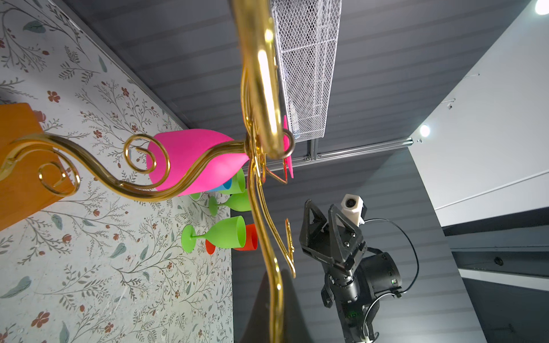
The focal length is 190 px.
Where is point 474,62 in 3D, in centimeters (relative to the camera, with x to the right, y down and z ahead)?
(60.2, -30.6, 57.8)

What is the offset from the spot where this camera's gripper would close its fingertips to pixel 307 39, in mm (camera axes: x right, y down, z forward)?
(57, -260, 232)

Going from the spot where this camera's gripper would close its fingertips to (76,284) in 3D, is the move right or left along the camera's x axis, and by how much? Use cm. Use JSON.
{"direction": "left", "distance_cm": 29.5}

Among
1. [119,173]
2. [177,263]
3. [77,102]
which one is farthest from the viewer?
[177,263]

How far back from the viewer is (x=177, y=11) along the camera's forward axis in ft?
1.265

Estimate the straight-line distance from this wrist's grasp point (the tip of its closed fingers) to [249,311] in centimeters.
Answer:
93.0

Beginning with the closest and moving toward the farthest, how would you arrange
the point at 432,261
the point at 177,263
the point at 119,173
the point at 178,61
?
the point at 119,173 < the point at 178,61 < the point at 177,263 < the point at 432,261

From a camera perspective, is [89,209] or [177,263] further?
[177,263]

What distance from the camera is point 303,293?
84.2 cm

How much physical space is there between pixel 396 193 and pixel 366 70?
60.0 centimetres

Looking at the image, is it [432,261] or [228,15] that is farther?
[432,261]

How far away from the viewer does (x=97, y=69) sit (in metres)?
0.373

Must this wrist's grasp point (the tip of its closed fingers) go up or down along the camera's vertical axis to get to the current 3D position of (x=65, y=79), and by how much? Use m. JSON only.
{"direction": "up", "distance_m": 0.192}

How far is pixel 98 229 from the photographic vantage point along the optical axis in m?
0.328

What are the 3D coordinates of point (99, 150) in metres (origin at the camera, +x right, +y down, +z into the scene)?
(-0.319, -0.035, 0.351)

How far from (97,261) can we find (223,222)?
0.898 ft

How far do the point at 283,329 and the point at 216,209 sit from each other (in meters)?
0.768

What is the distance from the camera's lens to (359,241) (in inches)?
12.63

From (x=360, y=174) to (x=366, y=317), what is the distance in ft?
2.341

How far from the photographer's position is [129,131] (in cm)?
42.4

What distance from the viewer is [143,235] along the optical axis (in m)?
0.418

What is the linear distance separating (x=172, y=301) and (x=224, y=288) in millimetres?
307

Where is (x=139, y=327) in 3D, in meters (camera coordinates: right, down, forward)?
(-0.265, 0.285, 0.375)

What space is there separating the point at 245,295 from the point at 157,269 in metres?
0.553

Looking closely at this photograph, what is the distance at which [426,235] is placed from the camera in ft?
2.734

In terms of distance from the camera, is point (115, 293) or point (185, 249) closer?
point (115, 293)

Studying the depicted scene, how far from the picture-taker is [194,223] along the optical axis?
621 millimetres
